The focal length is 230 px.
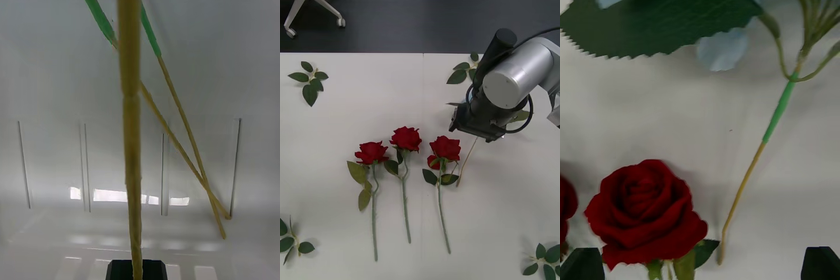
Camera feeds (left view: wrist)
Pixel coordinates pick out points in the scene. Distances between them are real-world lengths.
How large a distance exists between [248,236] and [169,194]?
0.071 m

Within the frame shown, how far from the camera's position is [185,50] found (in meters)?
0.153

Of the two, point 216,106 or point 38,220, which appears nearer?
point 216,106

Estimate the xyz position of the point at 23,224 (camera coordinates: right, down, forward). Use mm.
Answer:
(-95, 69, 182)

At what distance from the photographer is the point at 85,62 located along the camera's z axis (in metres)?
0.159

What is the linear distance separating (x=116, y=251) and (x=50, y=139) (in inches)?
3.99

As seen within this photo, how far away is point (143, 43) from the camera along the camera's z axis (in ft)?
0.505

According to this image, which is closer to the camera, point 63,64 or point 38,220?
point 63,64

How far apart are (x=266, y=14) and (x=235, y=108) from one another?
2.31 inches

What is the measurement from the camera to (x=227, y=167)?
0.165 meters

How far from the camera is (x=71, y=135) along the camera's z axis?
6.66 inches

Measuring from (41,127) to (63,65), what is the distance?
0.047 meters

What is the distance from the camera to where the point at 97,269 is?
166mm

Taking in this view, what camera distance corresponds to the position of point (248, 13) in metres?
0.145

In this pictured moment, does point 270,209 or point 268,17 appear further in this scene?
point 270,209

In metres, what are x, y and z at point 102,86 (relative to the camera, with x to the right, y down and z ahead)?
(-0.026, -0.037, 0.161)

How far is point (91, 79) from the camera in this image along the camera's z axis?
16.1 cm

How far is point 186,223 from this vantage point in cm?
17.5

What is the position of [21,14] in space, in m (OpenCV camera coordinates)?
(-0.079, -0.084, 0.156)

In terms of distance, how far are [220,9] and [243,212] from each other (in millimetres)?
142

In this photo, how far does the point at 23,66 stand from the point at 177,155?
12.6 cm
